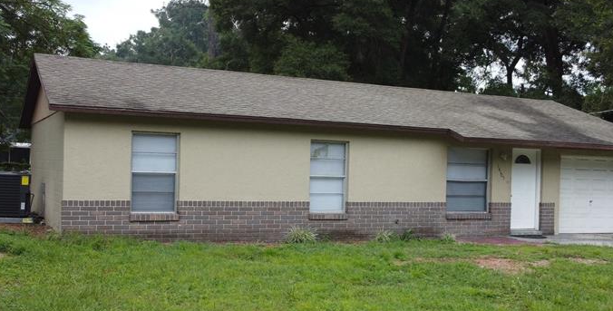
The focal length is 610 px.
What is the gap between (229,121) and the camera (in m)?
11.8

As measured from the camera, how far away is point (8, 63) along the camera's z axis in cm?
2324

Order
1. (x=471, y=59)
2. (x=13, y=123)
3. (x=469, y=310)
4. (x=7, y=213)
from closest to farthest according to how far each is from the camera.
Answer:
1. (x=469, y=310)
2. (x=7, y=213)
3. (x=13, y=123)
4. (x=471, y=59)

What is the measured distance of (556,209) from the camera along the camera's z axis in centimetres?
1475

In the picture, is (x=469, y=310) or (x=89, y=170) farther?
(x=89, y=170)

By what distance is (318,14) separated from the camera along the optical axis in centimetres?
2944

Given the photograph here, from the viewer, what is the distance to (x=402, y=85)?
2938 centimetres

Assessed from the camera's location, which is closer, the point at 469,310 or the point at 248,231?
the point at 469,310

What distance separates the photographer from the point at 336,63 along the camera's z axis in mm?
26020

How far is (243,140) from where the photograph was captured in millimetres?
12178

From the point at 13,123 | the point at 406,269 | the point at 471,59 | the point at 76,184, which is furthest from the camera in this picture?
the point at 471,59

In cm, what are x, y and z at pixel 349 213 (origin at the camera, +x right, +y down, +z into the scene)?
(93, 124, 1299)

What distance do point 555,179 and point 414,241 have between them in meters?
4.57

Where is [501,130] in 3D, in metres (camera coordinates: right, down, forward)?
(4.53, -0.59, 13.94)

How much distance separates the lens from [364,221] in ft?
42.9

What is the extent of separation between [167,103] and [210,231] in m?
2.59

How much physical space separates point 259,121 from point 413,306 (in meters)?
6.09

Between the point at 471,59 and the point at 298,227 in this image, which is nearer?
the point at 298,227

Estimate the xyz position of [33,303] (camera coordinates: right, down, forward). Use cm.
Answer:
(-281, 153, 643)

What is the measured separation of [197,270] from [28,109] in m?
10.1

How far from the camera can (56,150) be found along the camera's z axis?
1206cm

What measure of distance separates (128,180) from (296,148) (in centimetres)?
338

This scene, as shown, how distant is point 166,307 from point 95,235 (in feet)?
16.6
